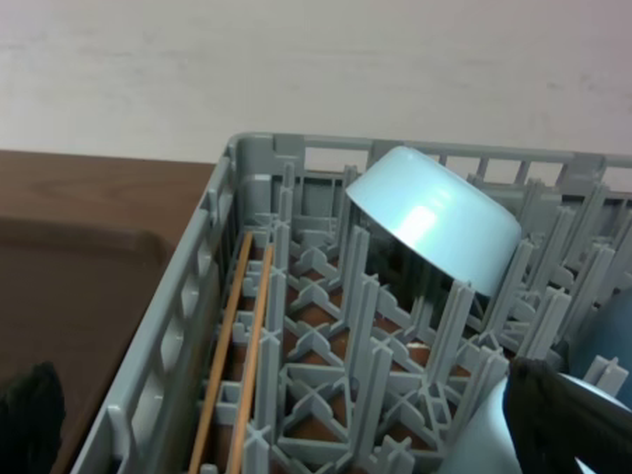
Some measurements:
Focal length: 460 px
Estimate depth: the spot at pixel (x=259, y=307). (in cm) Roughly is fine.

Roughly 34 cm.

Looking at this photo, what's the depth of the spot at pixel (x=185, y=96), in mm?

It's 572 mm away.

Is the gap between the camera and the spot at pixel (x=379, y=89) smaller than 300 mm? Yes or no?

No.

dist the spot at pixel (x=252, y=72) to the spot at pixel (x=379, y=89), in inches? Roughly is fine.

About 6 in, straight-line.

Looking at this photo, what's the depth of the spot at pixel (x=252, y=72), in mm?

The camera is 558 mm from the spot at pixel (x=252, y=72).

